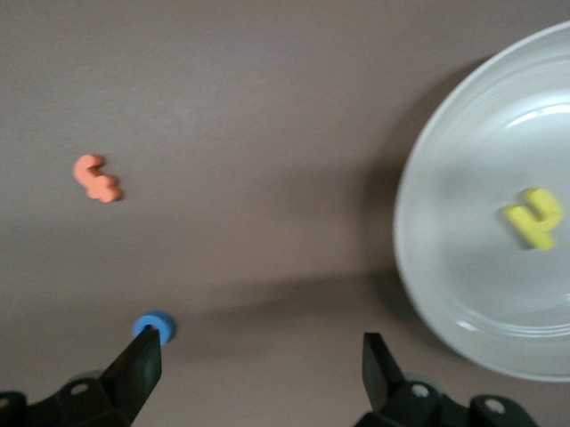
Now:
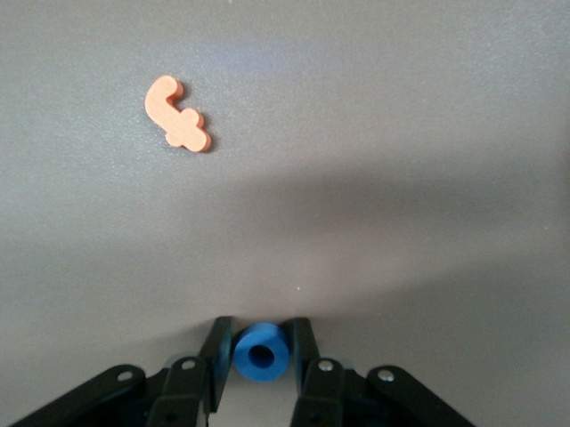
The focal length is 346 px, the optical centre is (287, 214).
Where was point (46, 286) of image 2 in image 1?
[16, 279]
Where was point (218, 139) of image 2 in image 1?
[124, 192]
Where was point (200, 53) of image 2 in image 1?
[113, 138]
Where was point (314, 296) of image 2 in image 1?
[188, 296]
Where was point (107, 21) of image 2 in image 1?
[53, 114]
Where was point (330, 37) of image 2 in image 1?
[195, 132]
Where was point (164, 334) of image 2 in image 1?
[93, 314]
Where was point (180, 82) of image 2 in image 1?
[100, 156]
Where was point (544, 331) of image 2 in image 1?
[338, 328]
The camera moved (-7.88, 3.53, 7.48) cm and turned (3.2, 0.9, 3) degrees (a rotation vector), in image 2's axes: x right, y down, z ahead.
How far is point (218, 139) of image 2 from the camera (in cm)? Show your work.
Match in image 1: (124, 192)
Lens distortion: small
Corrected for the turn = (124, 192) rotated by (-3.2, -0.9, -3) degrees = (117, 220)
Shift in x = 117 - 218 = -101 px
Pixels from centre = 117 - 287 = -170 px
Depth = (focal length * move right - pixels from centre * move ahead) / shift = (346 * (-7.88) - (-170) * 7.48) / (-101) = (-2726.48 - (-1271.6)) / (-101) = -1454.88 / (-101) = 14.4 cm
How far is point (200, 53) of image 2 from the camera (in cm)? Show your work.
Match in image 1: (113, 138)
Lens distortion: small
Corrected for the turn = (113, 138) rotated by (-3.2, -0.9, -3) degrees = (105, 167)
Shift in y = 167 - 53 = 114 px
Pixels from centre = 167 - 214 = -47 px
Depth = (focal length * move down - pixels from centre * move ahead) / shift = (346 * 3.53 - (-47) * 7.48) / 114 = (1221.38 - (-351.56)) / 114 = 1572.94 / 114 = 13.8 cm
